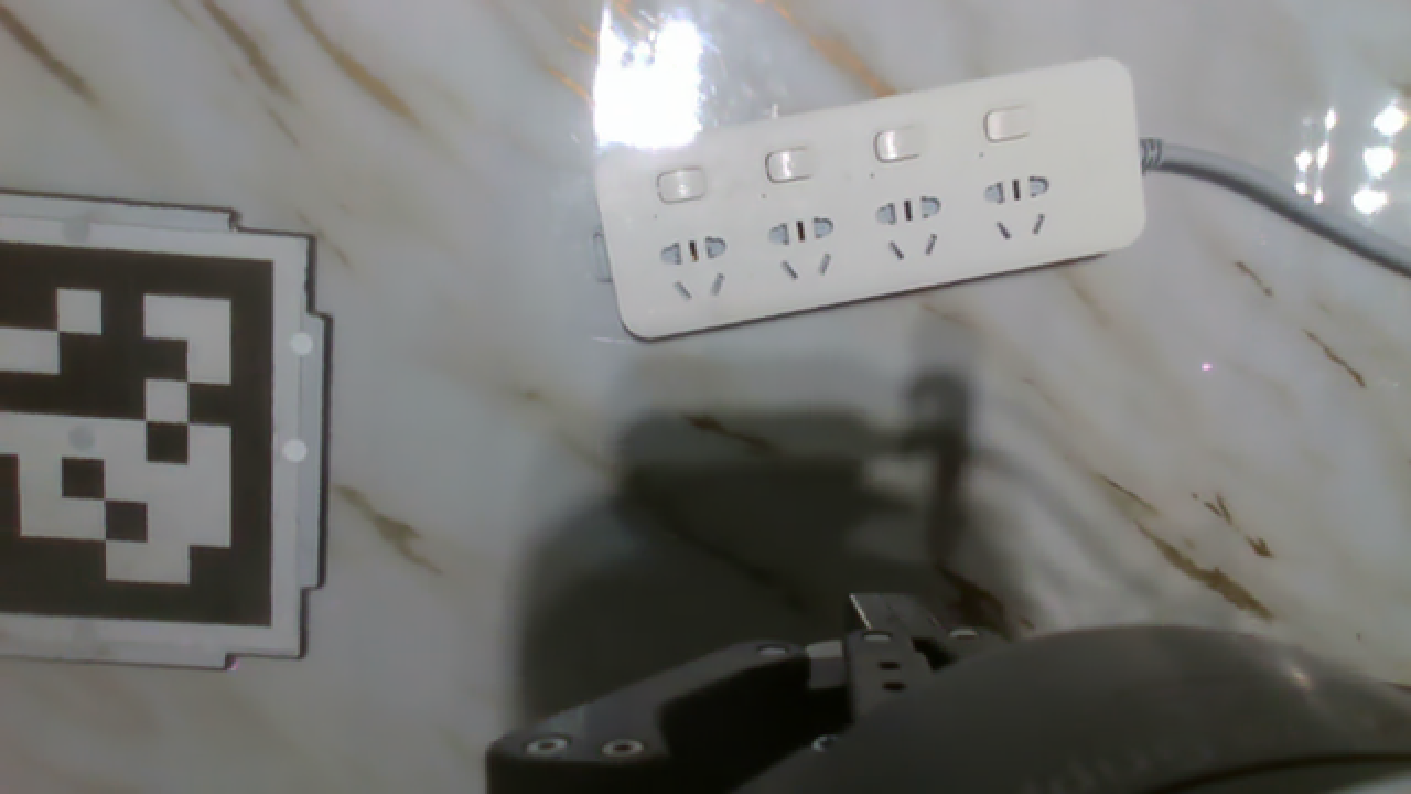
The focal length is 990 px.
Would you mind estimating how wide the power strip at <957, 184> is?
2.8 inches
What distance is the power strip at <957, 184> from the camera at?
15.0 inches
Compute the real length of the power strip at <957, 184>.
8.1 inches
